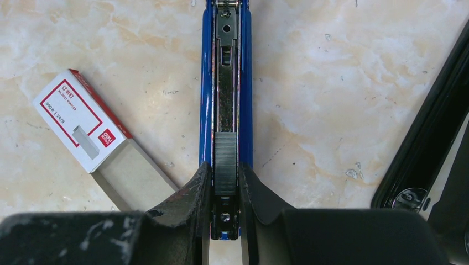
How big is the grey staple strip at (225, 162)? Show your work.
Actual size: about 3.4 cm
Edge pixels: (225, 132), (225, 195)
Size in the image = 195 - 132 = 63 px
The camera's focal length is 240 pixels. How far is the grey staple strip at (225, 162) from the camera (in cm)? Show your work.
Distance from the camera = focal length * actual size / size in the image = 240 * 3.4 / 63 = 13.0 cm
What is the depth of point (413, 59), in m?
0.159
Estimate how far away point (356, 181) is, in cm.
16.1
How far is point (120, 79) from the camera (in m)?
0.180
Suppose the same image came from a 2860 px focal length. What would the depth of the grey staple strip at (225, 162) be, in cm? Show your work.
Distance from the camera = focal length * actual size / size in the image = 2860 * 3.4 / 63 = 154.3 cm
